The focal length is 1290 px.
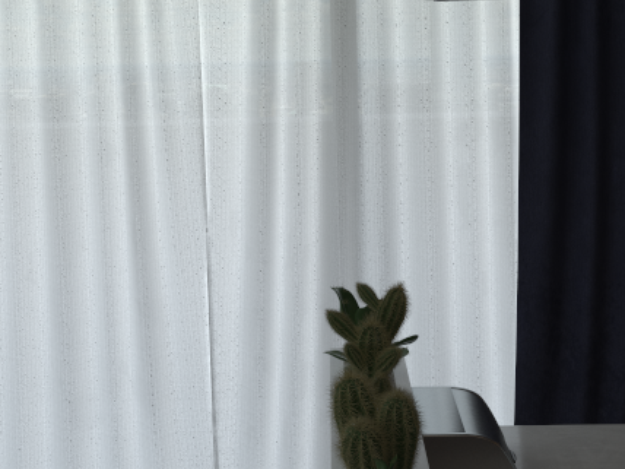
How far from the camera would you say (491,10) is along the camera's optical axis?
376cm

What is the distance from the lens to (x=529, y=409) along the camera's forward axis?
391 cm

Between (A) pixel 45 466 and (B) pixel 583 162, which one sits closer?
(B) pixel 583 162

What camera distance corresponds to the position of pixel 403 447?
2302 millimetres

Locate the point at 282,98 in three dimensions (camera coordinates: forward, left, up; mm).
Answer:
(3858, 90, 408)

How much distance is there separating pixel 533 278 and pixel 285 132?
844mm

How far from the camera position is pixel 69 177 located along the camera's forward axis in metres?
3.85

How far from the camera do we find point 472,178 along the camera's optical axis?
3.84 meters

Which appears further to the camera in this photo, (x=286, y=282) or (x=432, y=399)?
(x=286, y=282)

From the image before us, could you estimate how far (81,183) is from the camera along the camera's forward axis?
12.8 ft

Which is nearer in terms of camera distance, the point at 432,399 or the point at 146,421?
the point at 432,399

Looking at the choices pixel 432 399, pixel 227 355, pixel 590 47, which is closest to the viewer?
pixel 432 399

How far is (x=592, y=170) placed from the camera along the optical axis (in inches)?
148

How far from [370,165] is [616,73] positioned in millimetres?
762

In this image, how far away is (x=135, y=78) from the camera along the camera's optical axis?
378 cm

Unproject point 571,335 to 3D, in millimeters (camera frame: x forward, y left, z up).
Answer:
(3895, -760, -290)

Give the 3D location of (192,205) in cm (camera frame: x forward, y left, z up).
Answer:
(388, 36, 9)

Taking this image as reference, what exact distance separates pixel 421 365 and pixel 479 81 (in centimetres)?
87

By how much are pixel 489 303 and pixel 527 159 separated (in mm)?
459

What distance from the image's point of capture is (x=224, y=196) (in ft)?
12.7

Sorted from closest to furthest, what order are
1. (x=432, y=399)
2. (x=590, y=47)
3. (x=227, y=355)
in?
(x=432, y=399) → (x=590, y=47) → (x=227, y=355)

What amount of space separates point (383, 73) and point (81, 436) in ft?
4.70

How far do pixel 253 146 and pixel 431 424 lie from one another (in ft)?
4.23
